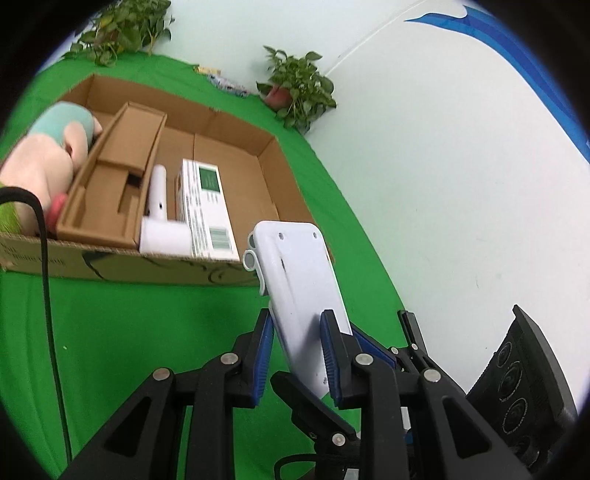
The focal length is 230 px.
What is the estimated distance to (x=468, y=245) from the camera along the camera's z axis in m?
0.52

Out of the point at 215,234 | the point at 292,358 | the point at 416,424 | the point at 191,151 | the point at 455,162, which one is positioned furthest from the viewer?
the point at 455,162

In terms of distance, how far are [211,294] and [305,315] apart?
0.17 metres

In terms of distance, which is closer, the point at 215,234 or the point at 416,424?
the point at 416,424

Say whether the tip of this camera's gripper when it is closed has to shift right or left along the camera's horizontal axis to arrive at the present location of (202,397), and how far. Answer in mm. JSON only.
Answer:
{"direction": "left", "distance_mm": 29}

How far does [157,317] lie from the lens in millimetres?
196

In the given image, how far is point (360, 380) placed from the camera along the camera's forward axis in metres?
0.07

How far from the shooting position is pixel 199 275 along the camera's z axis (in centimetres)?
21.9

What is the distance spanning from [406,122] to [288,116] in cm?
51.5

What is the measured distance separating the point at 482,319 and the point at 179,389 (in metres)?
0.71

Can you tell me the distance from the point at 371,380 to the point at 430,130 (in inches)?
33.03

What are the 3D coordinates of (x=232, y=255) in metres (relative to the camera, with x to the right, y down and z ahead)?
(-0.075, -0.001, 0.251)

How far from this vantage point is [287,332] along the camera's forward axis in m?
0.11

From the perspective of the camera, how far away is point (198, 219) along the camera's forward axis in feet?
0.80

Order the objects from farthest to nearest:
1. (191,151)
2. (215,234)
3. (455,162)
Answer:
(455,162) → (191,151) → (215,234)

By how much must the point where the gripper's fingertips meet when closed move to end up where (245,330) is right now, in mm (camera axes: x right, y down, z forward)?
(-64, 55, 131)

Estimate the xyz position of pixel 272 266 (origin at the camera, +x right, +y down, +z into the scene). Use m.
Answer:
(-0.013, 0.005, 0.113)

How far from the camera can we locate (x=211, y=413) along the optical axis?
0.05 meters

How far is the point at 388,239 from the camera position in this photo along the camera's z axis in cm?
71.2

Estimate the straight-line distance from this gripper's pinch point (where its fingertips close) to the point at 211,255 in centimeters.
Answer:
14.2

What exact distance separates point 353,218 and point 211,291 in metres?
0.61

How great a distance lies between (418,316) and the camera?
615 millimetres

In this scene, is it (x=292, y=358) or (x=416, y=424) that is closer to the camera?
(x=416, y=424)

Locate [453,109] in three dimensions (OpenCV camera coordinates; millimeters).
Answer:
(543, -512, 526)

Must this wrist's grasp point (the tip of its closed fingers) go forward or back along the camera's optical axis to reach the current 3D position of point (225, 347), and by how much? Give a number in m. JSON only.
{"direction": "forward", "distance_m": 0.101}

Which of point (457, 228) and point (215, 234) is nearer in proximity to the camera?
point (215, 234)

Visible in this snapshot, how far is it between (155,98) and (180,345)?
1.360 feet
